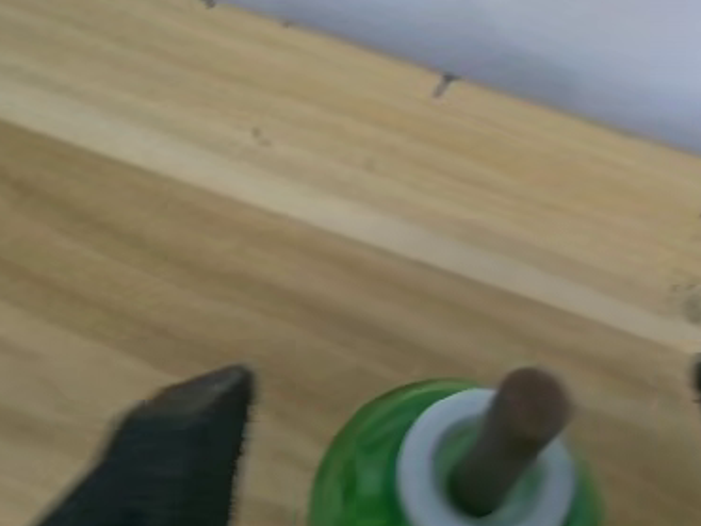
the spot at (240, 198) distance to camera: 16.5 cm.
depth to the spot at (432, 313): 15.2 cm.
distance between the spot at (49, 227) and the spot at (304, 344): 5.9 cm.
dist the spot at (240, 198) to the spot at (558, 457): 9.9 cm.
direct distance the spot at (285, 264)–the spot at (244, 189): 2.2 cm.
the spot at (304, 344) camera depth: 14.7 cm.
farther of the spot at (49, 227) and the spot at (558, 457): The spot at (49, 227).
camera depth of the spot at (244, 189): 16.6 cm.
